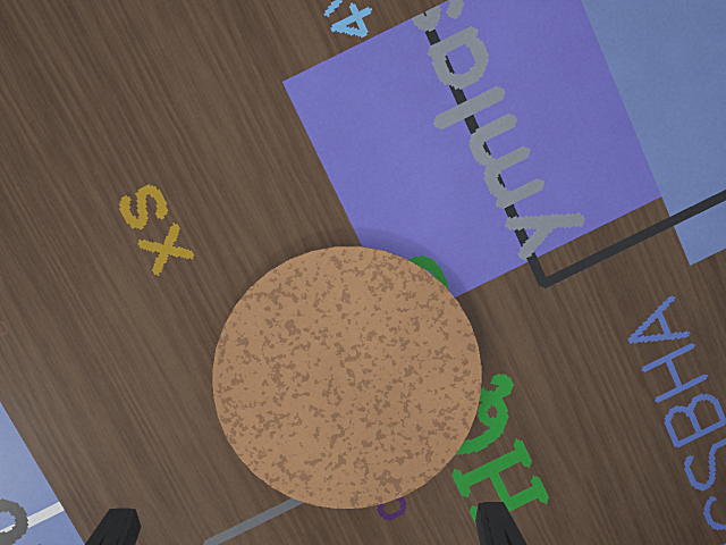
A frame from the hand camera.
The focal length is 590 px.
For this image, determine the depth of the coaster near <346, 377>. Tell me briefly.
20.2 centimetres, roughly.

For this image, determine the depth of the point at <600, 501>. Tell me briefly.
21.6 centimetres, roughly.

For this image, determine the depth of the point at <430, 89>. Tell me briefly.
19.7 centimetres, roughly.

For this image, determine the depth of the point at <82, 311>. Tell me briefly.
19.9 centimetres, roughly.

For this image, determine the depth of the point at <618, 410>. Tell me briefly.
21.3 centimetres, roughly.

